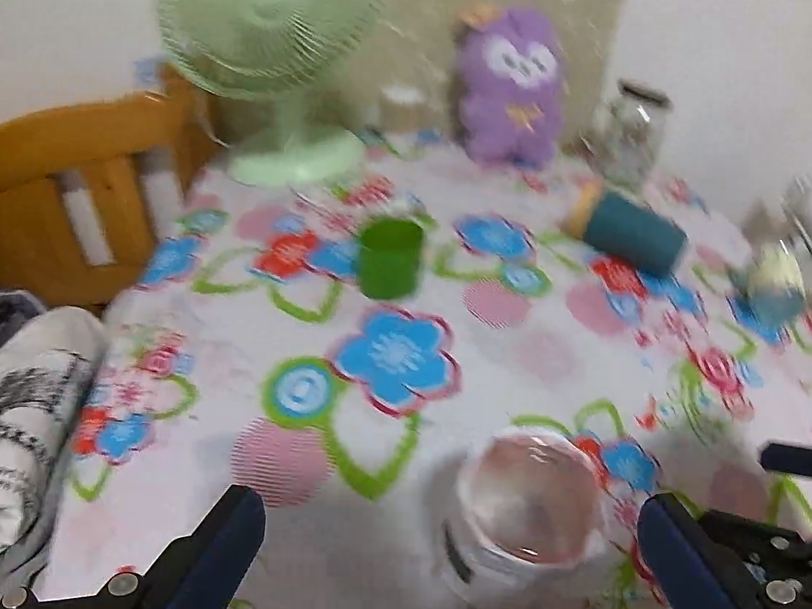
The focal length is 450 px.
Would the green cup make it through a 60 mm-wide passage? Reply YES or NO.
YES

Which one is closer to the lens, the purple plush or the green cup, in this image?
the green cup

